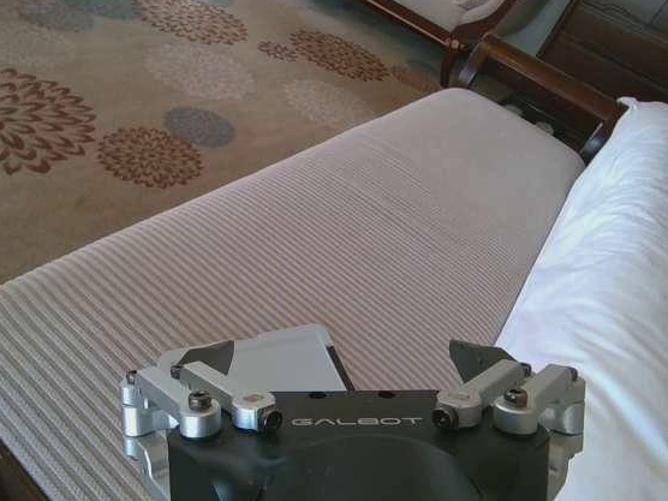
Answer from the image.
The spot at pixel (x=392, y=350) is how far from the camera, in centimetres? 58.4 centimetres
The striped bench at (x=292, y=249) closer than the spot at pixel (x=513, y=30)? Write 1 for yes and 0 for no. 1
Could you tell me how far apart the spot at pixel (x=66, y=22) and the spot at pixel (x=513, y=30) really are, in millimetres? 2409 millimetres
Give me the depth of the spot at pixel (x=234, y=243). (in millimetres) 627 millimetres
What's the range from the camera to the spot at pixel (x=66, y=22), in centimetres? 182.4 centimetres
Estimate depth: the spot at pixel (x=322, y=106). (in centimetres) 207.4 centimetres
